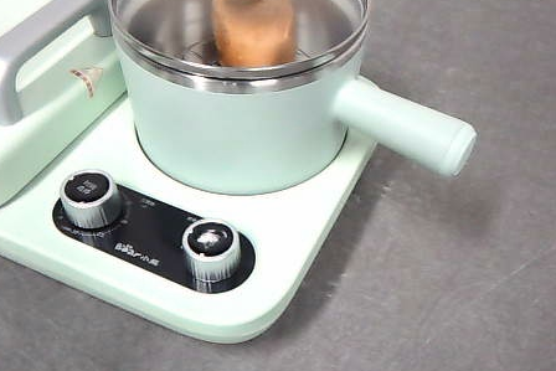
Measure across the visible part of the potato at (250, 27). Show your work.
Actual size: about 4.9 cm
Endpoints: (215, 30), (295, 25)
Apparent size = sqrt((295 - 215)^2 + (30 - 25)^2) = 80 px
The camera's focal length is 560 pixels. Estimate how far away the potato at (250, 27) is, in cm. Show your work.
Depth = focal length * actual size / apparent size = 560 * 4.9 / 80 = 34.3 cm
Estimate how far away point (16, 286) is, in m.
0.385
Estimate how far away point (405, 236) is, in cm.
42.1
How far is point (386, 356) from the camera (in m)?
0.361
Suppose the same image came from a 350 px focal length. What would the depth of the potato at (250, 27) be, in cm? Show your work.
Depth = focal length * actual size / apparent size = 350 * 4.9 / 80 = 21.4 cm
